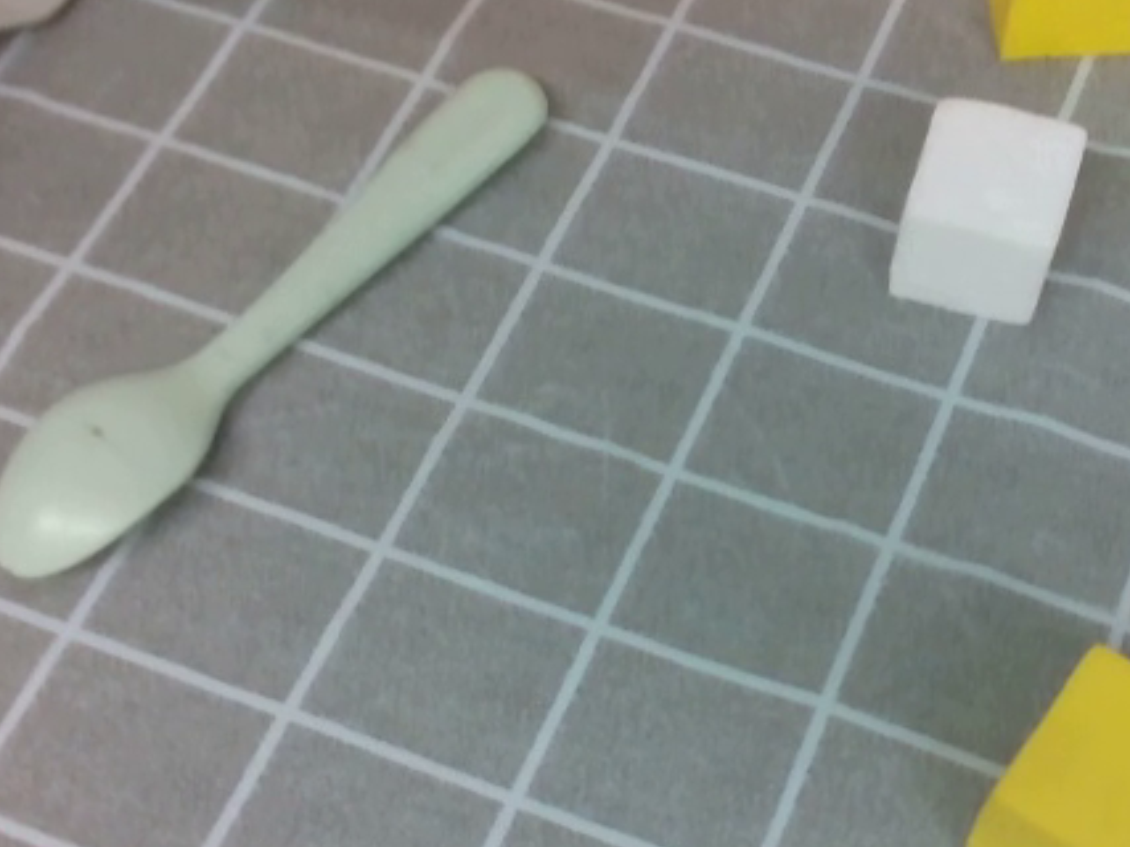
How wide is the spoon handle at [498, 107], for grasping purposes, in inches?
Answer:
approx. 0.6 in
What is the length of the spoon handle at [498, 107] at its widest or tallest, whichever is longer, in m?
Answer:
approx. 0.103 m
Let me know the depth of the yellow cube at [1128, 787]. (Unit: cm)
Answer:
approx. 26.5 cm
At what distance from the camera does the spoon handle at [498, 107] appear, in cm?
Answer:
approx. 36.3 cm
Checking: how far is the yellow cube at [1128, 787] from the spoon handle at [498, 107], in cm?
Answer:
approx. 20.8 cm
